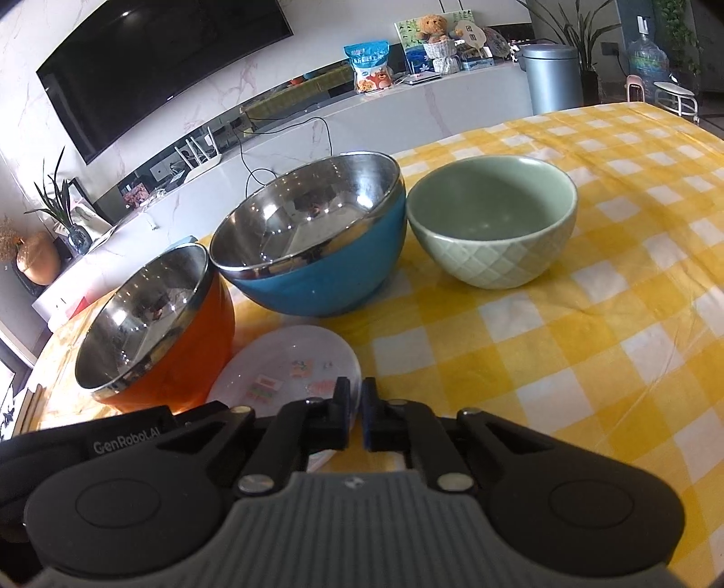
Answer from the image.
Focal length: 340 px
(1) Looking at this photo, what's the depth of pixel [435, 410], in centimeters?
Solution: approximately 14.4 centimeters
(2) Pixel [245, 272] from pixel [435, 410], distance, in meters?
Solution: approximately 0.109 meters
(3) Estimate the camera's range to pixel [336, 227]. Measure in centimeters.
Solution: approximately 21.2 centimeters
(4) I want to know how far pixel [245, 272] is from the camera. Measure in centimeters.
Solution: approximately 15.5 centimeters
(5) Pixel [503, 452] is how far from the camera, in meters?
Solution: approximately 0.064 meters
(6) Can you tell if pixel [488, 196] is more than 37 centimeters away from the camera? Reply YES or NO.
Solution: NO
